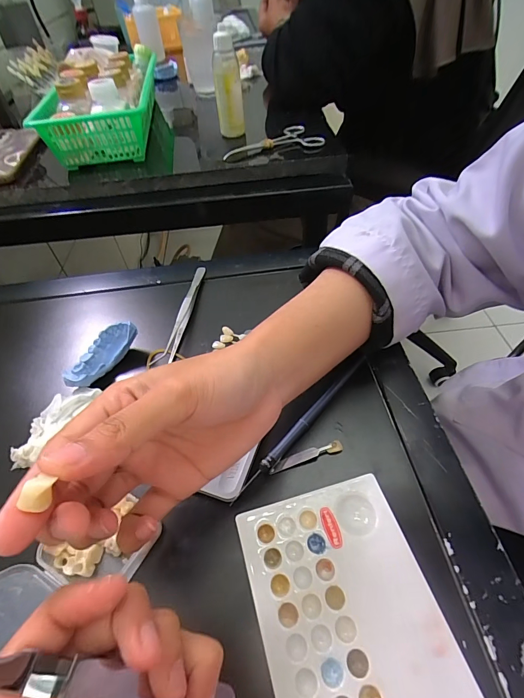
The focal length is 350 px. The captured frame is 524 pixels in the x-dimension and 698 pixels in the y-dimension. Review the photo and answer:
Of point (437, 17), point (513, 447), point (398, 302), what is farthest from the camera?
point (437, 17)

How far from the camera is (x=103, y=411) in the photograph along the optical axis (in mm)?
168

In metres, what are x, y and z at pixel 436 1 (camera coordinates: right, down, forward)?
(0.236, -0.470, 0.479)

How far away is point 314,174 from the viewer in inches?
16.38

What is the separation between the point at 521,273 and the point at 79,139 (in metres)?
0.46

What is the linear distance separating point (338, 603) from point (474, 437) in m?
0.25

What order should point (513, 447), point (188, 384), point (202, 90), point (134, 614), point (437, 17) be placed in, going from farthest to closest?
point (202, 90) > point (437, 17) > point (513, 447) > point (188, 384) > point (134, 614)

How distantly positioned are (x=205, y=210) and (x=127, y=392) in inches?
11.36

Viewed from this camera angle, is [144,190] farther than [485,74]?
No

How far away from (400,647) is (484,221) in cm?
27.0

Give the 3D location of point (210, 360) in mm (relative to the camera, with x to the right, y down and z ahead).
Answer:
(-26, 6, 184)

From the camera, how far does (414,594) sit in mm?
191

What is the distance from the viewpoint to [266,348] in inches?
8.12

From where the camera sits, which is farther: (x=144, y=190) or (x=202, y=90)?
(x=202, y=90)

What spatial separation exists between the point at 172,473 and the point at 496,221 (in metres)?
0.27

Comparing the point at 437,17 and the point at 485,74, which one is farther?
the point at 485,74

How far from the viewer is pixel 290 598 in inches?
7.60

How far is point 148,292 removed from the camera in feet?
1.27

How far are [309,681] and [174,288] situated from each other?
33.6 cm

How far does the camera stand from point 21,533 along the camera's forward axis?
4.47 inches

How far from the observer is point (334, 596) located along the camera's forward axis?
7.58 inches

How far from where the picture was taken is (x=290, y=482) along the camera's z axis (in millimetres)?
248

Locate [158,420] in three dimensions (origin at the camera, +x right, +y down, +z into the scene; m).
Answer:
(-0.044, 0.031, 0.151)
